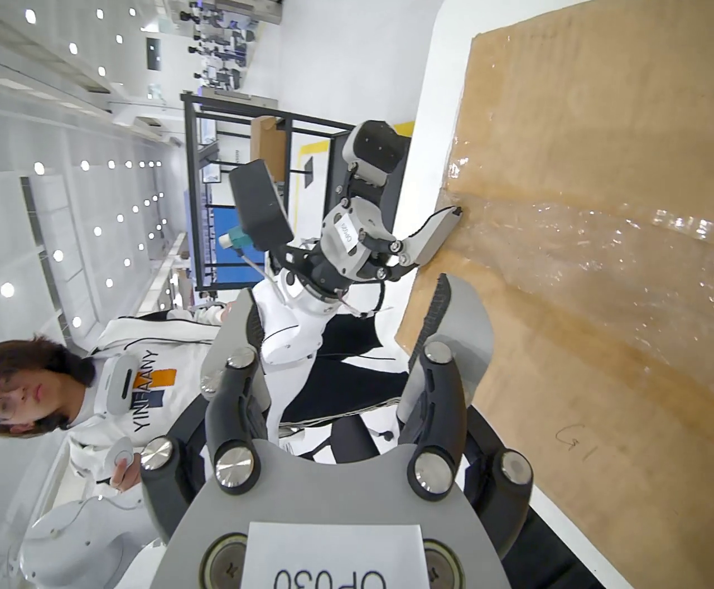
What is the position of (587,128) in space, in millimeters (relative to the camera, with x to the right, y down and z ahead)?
(117, -75, 114)

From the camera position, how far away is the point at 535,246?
0.474 feet

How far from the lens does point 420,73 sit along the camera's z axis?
49.05 inches

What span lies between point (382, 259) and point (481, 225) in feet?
0.294

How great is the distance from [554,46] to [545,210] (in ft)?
0.270

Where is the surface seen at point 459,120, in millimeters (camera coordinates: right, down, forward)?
(82, -113, 176)

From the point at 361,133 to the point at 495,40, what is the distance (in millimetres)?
120

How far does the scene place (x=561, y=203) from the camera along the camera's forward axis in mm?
130

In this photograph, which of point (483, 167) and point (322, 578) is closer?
point (322, 578)

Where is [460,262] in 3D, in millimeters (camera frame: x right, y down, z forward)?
(89, -17, 198)

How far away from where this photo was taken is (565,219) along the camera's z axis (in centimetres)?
12.9

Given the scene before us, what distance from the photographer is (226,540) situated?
0.059m

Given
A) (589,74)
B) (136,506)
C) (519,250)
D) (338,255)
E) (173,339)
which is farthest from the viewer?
(173,339)

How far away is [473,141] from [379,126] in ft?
0.336

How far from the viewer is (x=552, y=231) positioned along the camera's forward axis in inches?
5.32

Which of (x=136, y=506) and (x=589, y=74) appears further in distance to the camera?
(x=136, y=506)

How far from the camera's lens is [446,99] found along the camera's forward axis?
0.376 m

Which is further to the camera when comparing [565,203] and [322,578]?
[565,203]

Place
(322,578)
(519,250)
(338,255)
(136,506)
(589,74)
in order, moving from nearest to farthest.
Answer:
(322,578)
(589,74)
(519,250)
(338,255)
(136,506)

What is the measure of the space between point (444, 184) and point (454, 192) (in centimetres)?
1.2

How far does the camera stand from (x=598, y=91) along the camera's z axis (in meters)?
0.107

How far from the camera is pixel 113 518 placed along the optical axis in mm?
350

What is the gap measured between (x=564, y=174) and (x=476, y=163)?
57mm
